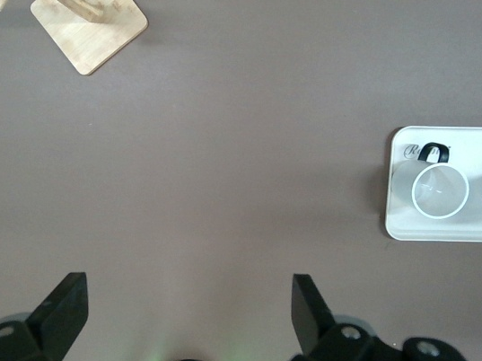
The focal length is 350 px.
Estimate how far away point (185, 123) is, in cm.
66.1
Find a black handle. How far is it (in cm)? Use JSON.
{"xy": [444, 153], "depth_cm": 64.0}
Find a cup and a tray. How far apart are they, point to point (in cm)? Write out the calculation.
Cup: pixel (434, 187), depth ≈ 66.3 cm
Tray: pixel (472, 145), depth ≈ 65.3 cm
Difference in the image plane ≈ 10.4 cm
Depth difference = 66.3 − 65.3 = 1.0 cm
Straight-line distance = √(difference in the image plane² + depth difference²) = √(10.4² + 1.0²) = 10.4 cm
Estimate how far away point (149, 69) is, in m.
0.650
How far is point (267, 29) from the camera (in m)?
0.636
